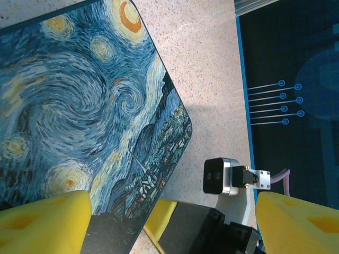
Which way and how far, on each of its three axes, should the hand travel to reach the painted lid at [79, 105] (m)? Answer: 0.048 left, 0.034 up, 0.031 forward
